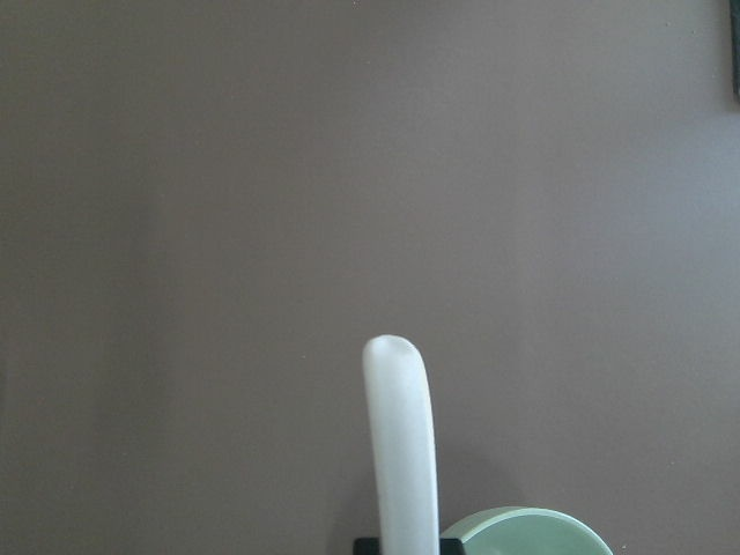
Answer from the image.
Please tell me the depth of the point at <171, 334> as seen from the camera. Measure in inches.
11.5 in

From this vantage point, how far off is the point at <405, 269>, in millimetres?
337 mm

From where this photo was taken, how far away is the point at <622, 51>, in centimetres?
41.1 cm

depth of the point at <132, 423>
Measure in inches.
11.1 in

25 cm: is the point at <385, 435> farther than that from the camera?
nope

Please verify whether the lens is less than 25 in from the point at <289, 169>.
yep

